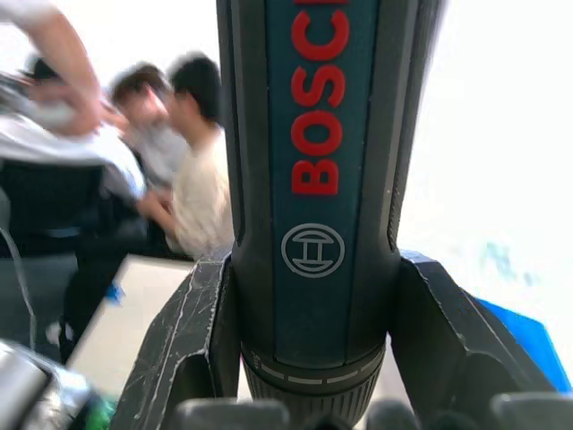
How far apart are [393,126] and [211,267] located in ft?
0.149

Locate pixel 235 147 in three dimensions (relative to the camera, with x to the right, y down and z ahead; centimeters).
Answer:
(-1.0, -1.2, 6.4)

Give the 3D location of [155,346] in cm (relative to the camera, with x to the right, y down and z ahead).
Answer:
(-2.3, 2.3, 6.0)

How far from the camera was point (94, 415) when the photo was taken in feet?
0.867

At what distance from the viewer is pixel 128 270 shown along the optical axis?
62.1cm

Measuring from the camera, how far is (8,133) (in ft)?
3.020

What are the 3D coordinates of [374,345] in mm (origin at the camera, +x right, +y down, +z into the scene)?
(20, 30, 80)

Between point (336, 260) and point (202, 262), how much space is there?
0.028m

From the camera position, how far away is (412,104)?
0.197 feet

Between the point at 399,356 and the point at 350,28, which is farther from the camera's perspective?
the point at 399,356

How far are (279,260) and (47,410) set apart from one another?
0.287m

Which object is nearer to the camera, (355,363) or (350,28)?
(350,28)

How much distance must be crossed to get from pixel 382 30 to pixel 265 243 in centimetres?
4.2

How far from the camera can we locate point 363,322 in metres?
0.075

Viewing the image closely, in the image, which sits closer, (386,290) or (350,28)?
(350,28)

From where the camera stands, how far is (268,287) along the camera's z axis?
72mm

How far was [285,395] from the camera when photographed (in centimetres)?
8.2

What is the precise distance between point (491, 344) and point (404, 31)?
0.174 feet

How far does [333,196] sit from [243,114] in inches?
0.84

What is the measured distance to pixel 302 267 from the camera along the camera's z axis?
6.9cm

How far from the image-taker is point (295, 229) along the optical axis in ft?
0.216
